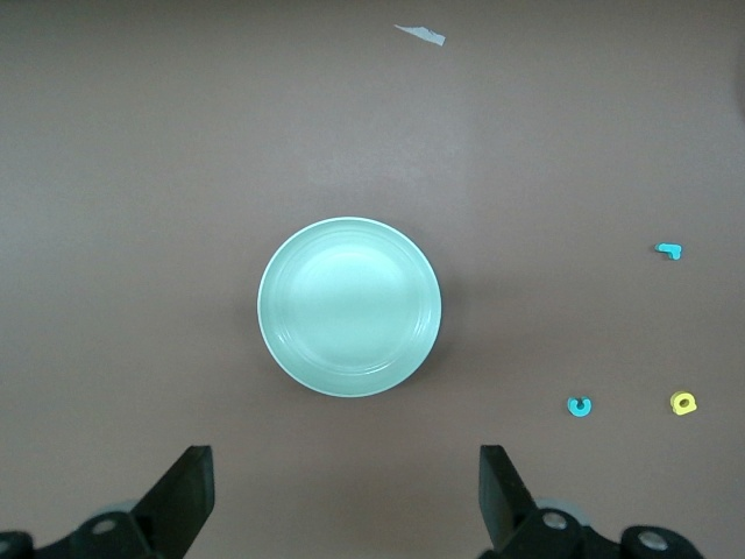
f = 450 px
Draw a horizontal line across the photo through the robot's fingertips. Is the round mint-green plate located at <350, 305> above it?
yes
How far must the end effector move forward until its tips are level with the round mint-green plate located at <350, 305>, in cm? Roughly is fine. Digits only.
35
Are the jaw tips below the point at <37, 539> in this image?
no
